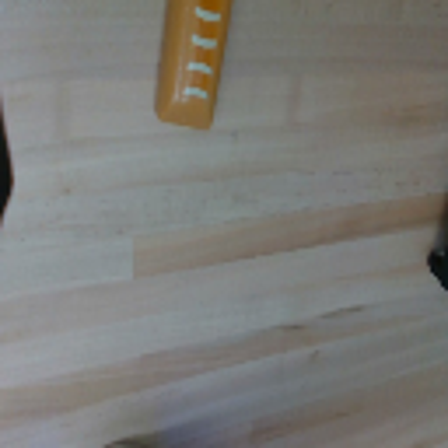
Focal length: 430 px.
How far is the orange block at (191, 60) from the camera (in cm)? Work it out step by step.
Actual span ≈ 4.4 cm
Opposite edges: (164, 56), (219, 65)
Span in pixels = √((219 − 164)² + (65 − 56)²) = 56 px
Depth = focal length × actual span ÷ span in pixels = 430 × 4.4 ÷ 56 = 33.8 cm
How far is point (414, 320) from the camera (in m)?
0.577
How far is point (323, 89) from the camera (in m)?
0.416
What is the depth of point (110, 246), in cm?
39.8
